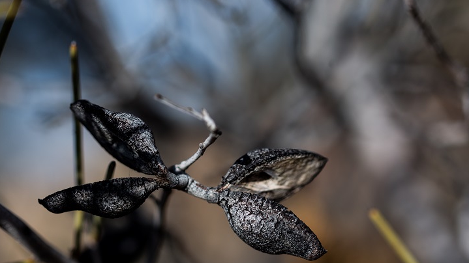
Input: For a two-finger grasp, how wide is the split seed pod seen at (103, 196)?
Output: Looks like 0.8 centimeters.
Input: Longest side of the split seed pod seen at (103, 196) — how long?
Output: I'd say 2.6 centimeters.
